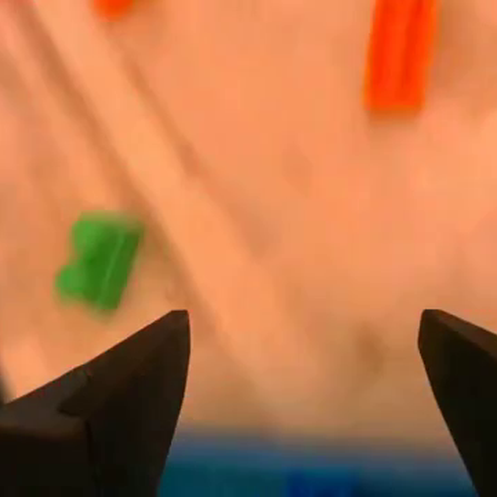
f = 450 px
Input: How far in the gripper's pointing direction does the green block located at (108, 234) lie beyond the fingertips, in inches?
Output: about 7.4 in
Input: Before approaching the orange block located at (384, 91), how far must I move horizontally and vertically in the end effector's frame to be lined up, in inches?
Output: right 2.2 in / up 2.0 in
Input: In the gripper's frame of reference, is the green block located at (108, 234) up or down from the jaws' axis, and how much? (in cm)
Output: down 3.9 cm
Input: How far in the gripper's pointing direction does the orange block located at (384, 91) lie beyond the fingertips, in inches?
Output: about 6.4 in
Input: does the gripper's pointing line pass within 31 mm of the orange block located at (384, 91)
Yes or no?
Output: no
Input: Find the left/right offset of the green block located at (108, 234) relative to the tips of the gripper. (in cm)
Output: left 11.4 cm
